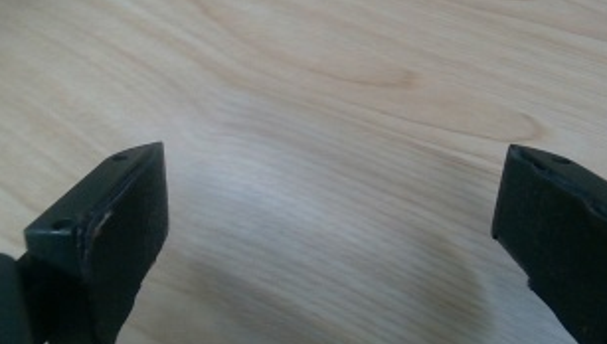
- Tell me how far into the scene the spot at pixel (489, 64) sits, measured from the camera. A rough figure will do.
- About 0.15 m.
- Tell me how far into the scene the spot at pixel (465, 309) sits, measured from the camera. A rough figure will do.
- About 0.11 m.
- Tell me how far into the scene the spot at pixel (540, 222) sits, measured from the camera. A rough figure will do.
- About 0.08 m.
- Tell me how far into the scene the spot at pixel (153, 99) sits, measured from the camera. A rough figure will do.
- About 0.14 m.
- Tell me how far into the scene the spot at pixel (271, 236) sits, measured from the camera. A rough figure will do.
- About 0.12 m.
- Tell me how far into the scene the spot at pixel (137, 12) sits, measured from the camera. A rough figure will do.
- About 0.16 m.
